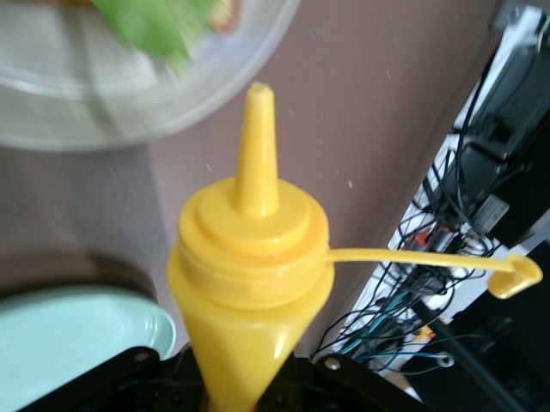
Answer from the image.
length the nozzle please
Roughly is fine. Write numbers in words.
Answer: three centimetres
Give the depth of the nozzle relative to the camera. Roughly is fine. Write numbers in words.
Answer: eight centimetres
